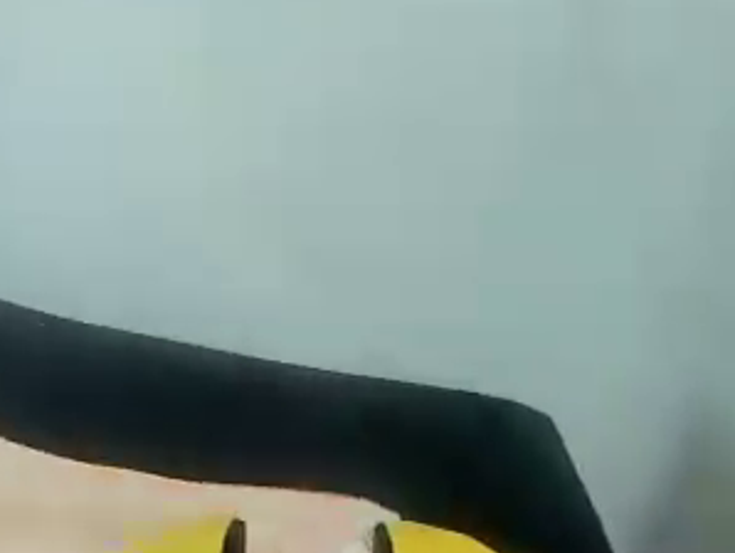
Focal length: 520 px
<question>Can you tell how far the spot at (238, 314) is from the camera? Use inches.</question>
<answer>The spot at (238, 314) sits about 22.4 in away.</answer>
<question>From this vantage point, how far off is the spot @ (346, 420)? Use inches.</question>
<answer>Around 16.9 in.</answer>
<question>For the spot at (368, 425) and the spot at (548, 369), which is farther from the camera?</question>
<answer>Farther: the spot at (548, 369)</answer>
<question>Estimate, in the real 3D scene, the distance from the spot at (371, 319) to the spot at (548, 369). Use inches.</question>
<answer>They're about 7.9 in apart.</answer>
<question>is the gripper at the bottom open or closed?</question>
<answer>looks open</answer>
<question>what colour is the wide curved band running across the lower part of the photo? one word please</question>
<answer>black</answer>
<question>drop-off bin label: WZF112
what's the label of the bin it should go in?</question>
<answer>it should go in the bin labelled WZF112.</answer>
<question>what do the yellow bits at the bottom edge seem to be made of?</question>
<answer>probably plastic or rubber, it's blurry</answer>
